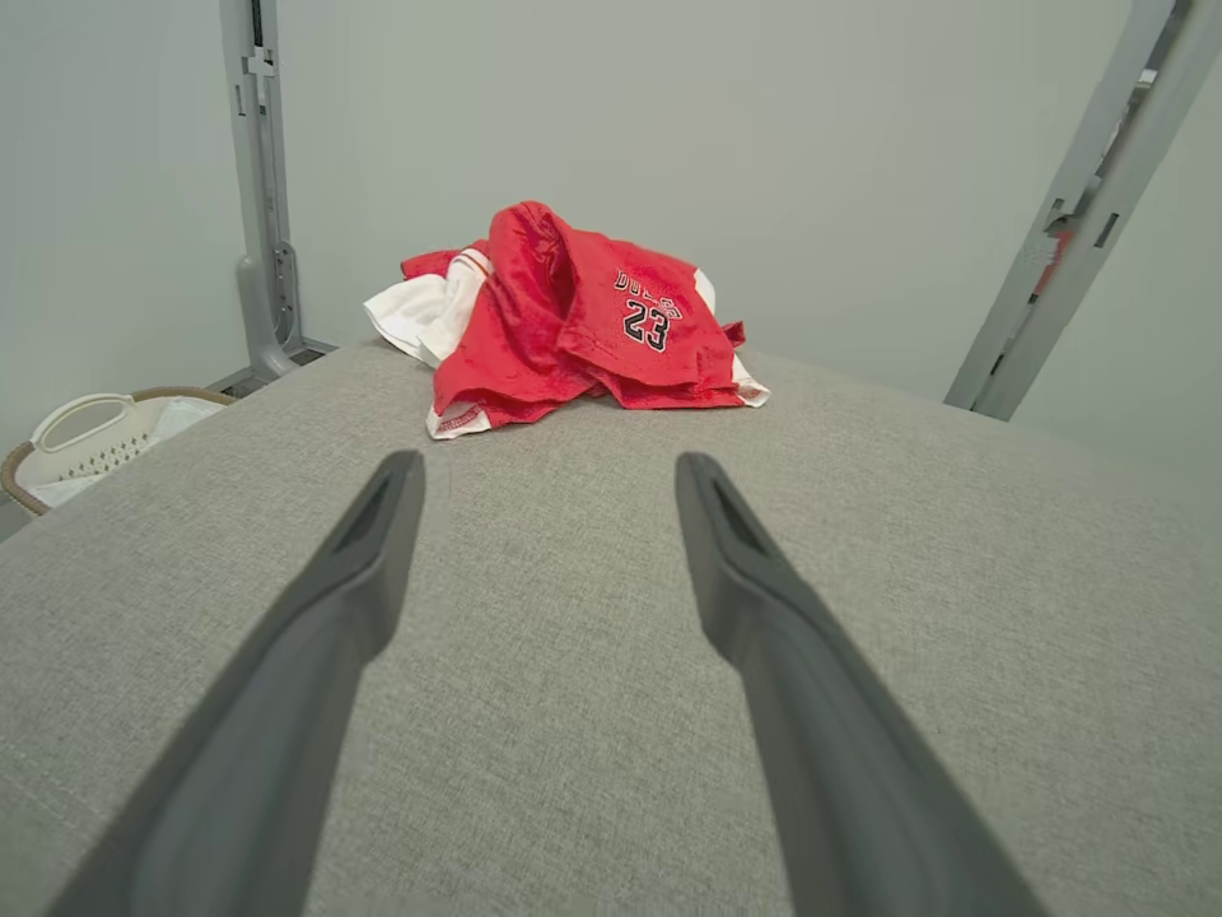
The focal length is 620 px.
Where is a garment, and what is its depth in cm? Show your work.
Position in the image: (589, 320)
Opposite edges: (553, 212), (572, 397)
Size in pixels = √((572 - 553)² + (397 - 212)²) = 186 px
Actual size ≈ 11.9 cm
Depth = focal length · actual size / size in pixels = 620 · 11.9 / 186 = 39.7 cm
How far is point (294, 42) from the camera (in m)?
0.822
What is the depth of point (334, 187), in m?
0.902
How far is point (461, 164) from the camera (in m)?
0.819
